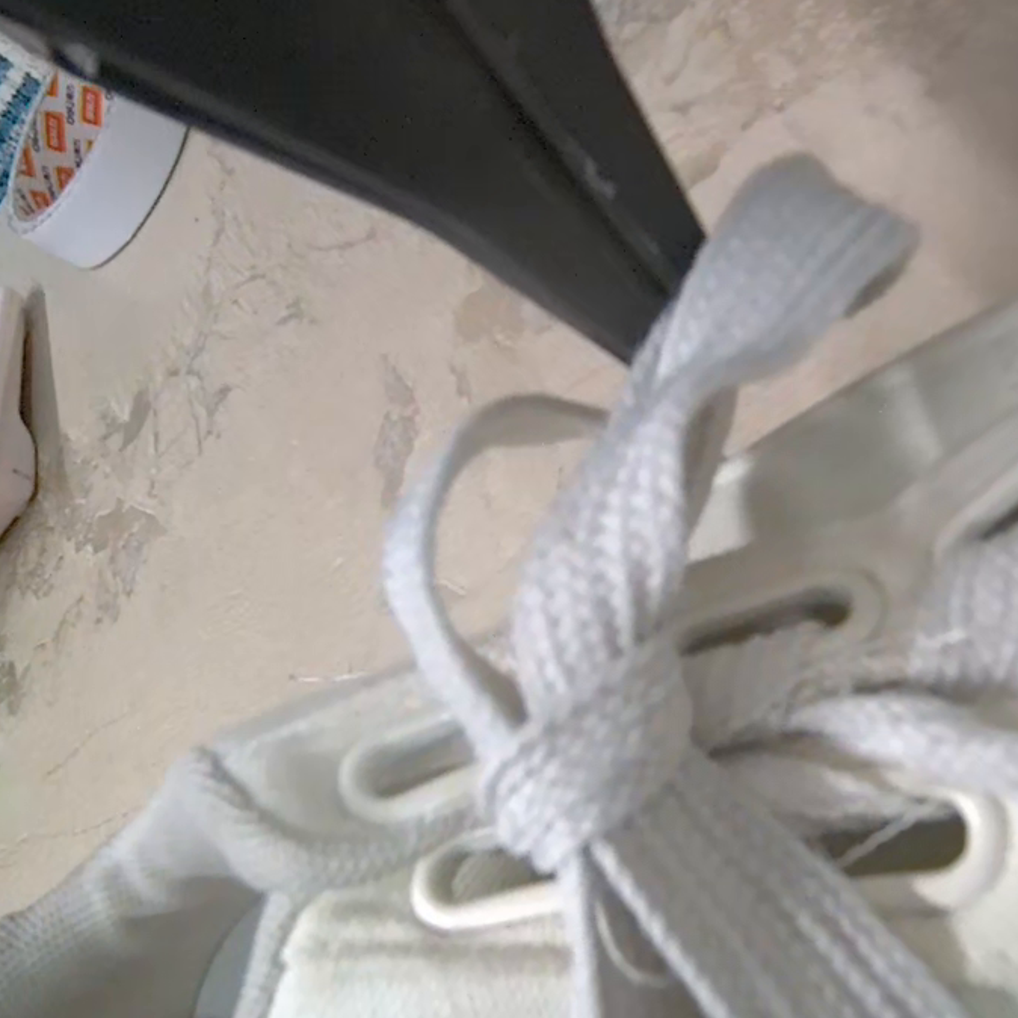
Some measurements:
grip width for the knot at pixel x=582, y=766 (m) = 0.011
the knot at pixel x=582, y=766 major axis length (m) = 0.020
